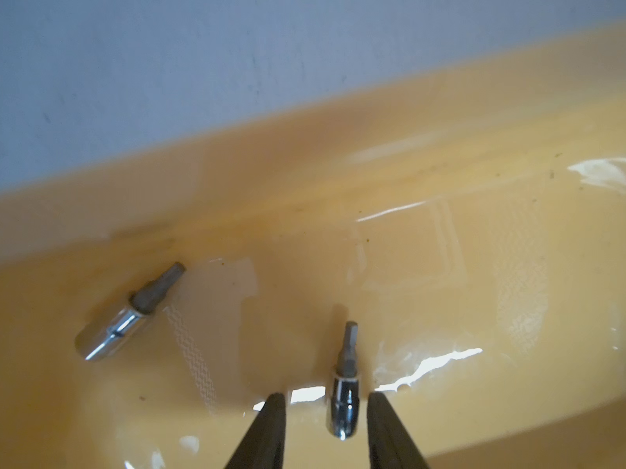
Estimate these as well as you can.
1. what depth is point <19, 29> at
7.8 centimetres
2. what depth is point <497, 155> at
9.3 centimetres
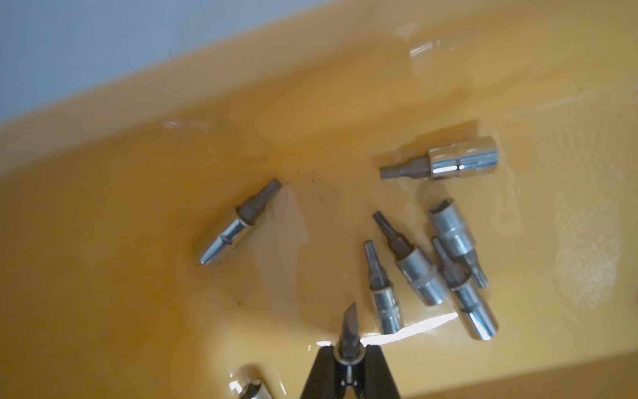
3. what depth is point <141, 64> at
9.9 centimetres
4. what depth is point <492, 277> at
10.2 centimetres
